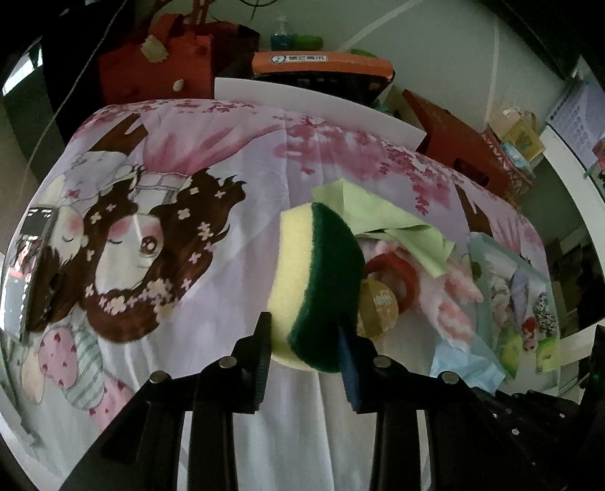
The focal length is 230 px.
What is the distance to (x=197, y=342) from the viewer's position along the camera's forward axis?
15.7cm

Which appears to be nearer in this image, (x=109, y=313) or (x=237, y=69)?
(x=109, y=313)

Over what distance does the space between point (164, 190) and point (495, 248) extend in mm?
460

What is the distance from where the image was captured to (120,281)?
158 mm

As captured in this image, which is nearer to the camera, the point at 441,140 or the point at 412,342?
the point at 412,342

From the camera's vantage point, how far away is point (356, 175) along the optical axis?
0.283 m

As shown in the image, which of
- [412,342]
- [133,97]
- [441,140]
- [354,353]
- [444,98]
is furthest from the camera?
[444,98]

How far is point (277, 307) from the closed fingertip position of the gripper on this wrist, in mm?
22

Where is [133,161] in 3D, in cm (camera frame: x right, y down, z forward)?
(-20.7, -12.1, 21.1)

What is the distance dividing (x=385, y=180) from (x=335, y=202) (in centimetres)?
10.3

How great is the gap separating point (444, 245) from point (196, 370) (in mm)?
220

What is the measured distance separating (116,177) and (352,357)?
29.3cm

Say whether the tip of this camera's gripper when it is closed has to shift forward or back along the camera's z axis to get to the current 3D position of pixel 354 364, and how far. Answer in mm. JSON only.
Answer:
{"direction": "back", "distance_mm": 52}

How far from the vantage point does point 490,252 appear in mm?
280

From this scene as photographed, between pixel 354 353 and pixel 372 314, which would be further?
pixel 372 314

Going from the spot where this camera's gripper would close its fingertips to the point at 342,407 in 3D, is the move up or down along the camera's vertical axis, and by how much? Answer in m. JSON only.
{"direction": "down", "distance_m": 0.083}

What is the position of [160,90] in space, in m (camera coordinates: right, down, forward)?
(-0.279, -0.336, 0.302)

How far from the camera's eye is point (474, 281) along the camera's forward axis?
0.254m

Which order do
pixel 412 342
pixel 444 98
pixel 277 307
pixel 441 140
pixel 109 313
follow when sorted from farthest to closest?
pixel 444 98 → pixel 441 140 → pixel 412 342 → pixel 109 313 → pixel 277 307

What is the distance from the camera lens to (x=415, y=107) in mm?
450

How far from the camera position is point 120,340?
137mm

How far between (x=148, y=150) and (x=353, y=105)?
33.2cm

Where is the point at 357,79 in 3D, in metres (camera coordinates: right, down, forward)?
(0.095, -0.307, 0.300)

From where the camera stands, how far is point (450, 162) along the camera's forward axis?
0.433 metres

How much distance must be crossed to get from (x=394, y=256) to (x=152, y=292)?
19.9cm

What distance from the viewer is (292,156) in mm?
271

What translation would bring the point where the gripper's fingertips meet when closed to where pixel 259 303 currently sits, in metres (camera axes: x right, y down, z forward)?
(-0.033, 0.000, 0.051)
